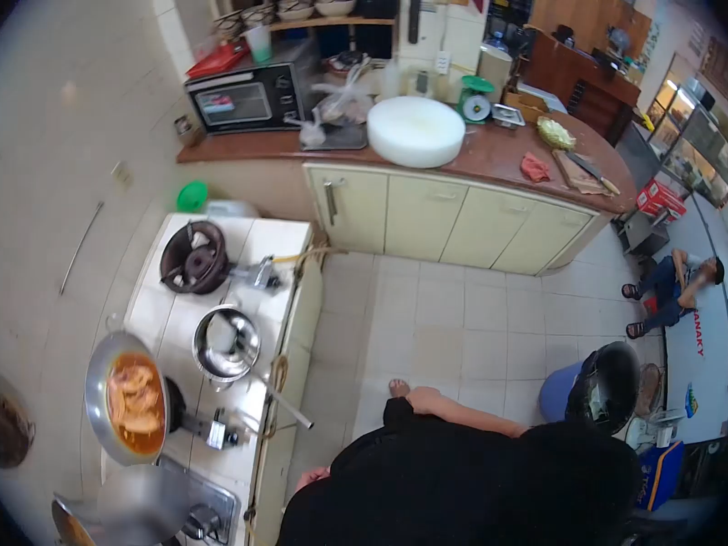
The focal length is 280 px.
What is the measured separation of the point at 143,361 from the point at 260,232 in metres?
0.66

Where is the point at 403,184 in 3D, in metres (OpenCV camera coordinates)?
(0.170, -0.383, 1.159)

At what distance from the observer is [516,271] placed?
1625mm

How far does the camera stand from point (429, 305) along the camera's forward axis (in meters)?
1.61

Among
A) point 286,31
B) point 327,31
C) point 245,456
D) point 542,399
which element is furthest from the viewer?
point 542,399

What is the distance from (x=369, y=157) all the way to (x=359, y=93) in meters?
0.33

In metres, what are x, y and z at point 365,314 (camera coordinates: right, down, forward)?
(0.007, 0.243, 1.634)

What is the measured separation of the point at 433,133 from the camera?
0.95 m

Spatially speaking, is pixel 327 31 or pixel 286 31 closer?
pixel 286 31

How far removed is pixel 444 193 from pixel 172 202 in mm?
1342

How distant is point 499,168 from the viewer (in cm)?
103.1

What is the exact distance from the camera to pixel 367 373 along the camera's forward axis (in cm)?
145.6

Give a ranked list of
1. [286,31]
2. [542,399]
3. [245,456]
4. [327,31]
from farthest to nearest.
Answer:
[542,399] → [327,31] → [286,31] → [245,456]

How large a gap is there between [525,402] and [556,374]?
0.24 m

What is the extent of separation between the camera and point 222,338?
2.758 ft

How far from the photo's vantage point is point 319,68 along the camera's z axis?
101.1 cm

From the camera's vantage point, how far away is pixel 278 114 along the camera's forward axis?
104.1 cm

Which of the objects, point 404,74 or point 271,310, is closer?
point 271,310

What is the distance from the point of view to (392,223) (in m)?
1.44

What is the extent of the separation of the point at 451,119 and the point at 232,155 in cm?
101.5

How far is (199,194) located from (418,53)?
4.254 ft

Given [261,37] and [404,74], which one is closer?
[261,37]

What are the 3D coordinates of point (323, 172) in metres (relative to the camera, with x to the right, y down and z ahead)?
(-0.176, -0.436, 1.159)
